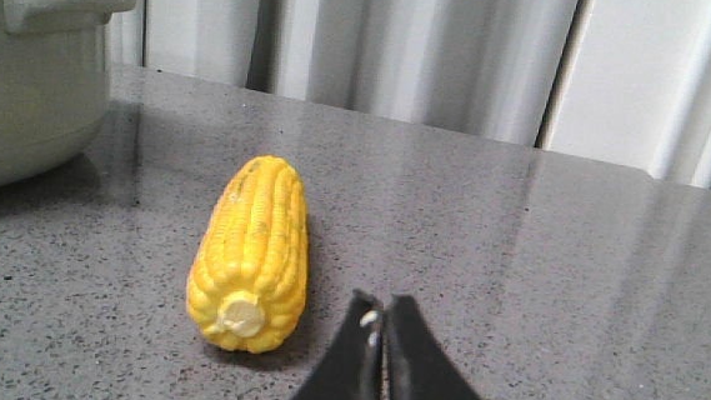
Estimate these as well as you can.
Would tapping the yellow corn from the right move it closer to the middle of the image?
No

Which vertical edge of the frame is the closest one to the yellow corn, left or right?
Left

